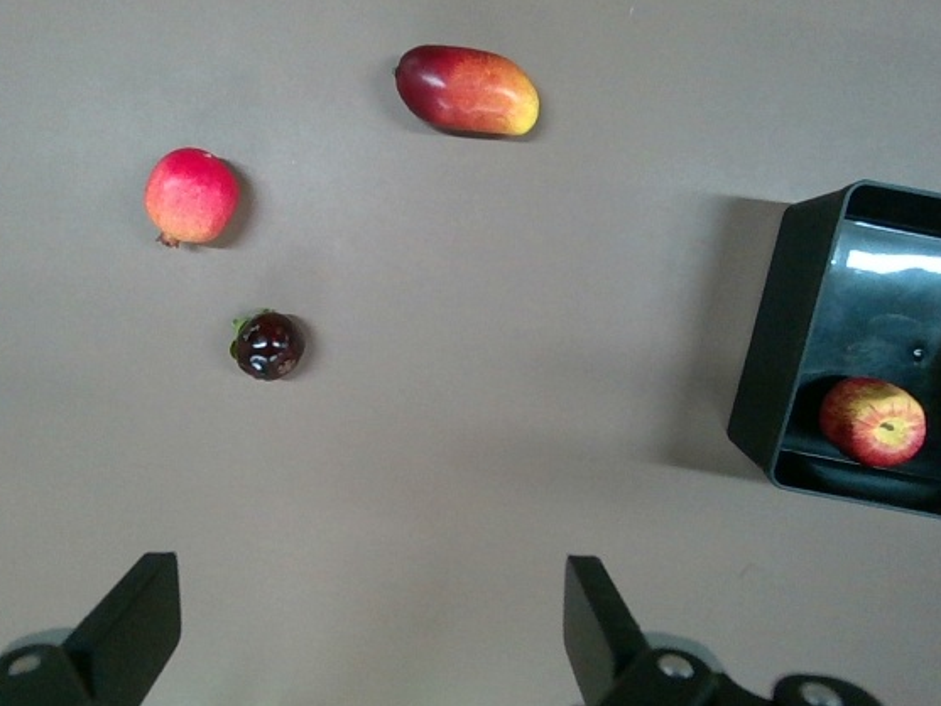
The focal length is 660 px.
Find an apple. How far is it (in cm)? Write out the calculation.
Pixel: (875, 423)
Endpoints: (848, 455), (899, 387)
Apparent size = √((899 - 848)² + (455 - 387)²) = 85 px
Real size ≈ 6.9 cm
Depth = focal length · real size / apparent size = 660 · 6.9 / 85 = 53.6 cm
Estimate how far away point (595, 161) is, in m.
0.580
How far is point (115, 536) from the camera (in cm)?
64.9
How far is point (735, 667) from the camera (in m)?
0.645
